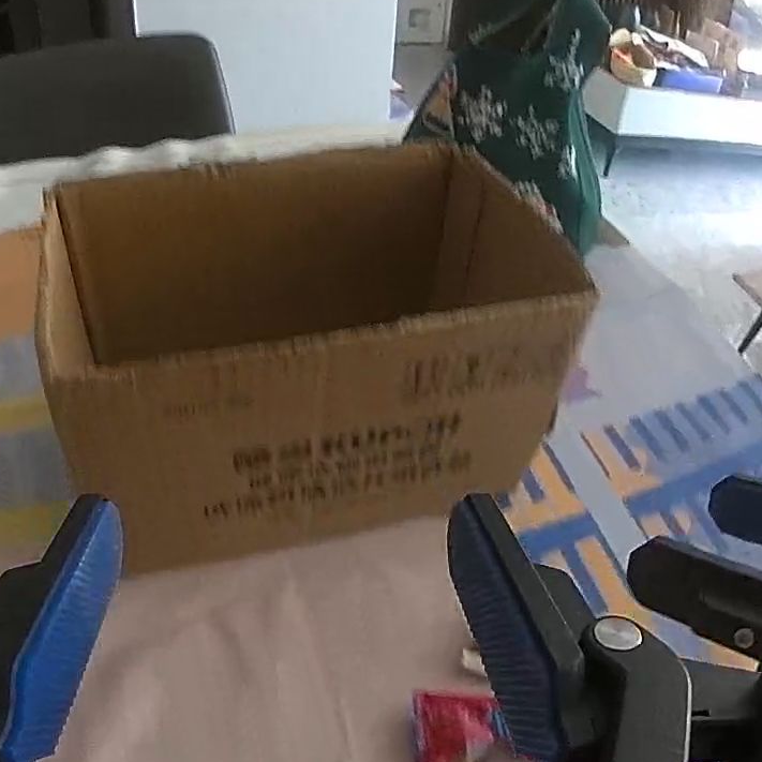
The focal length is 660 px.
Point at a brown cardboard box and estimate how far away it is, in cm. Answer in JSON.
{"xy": [335, 341], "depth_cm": 23.4}
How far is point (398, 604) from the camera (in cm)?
31.0
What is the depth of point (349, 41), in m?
1.429
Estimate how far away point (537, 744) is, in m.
0.067
